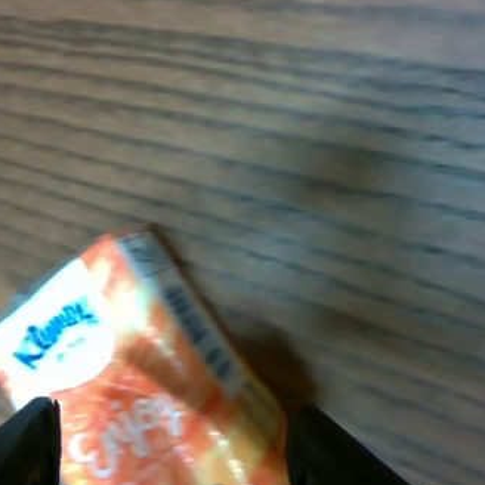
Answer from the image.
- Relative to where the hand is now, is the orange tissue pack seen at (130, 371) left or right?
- My answer: left.
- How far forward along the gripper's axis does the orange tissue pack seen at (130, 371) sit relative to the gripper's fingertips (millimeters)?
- 19 mm or so.
